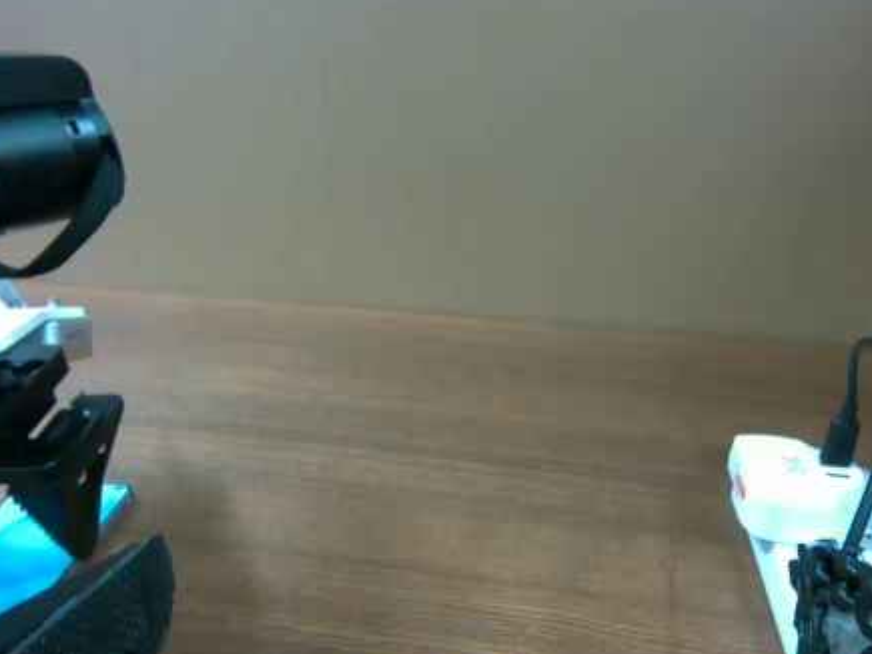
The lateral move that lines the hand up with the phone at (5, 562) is 10 inches left.
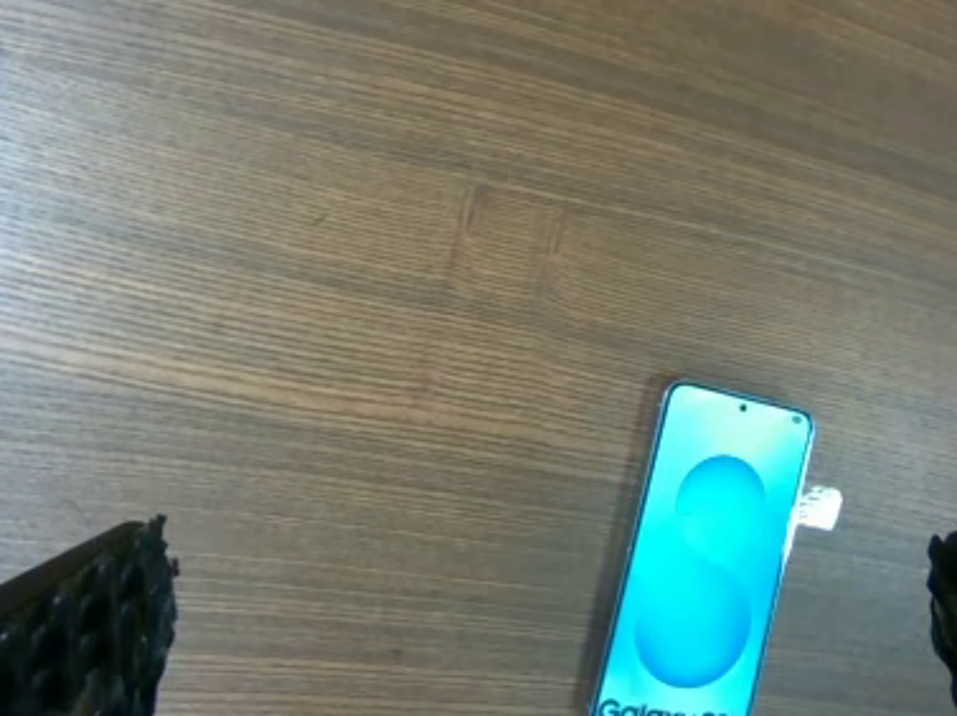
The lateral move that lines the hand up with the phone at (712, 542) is 2 inches right.
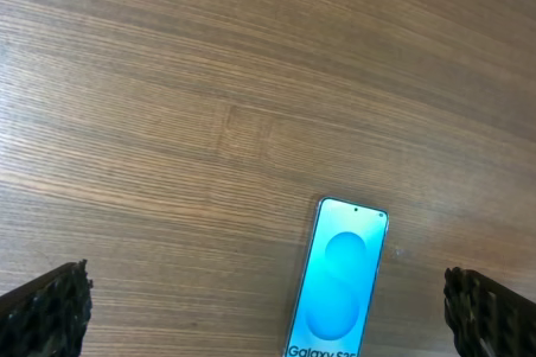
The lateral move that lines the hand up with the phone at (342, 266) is 2 inches right.
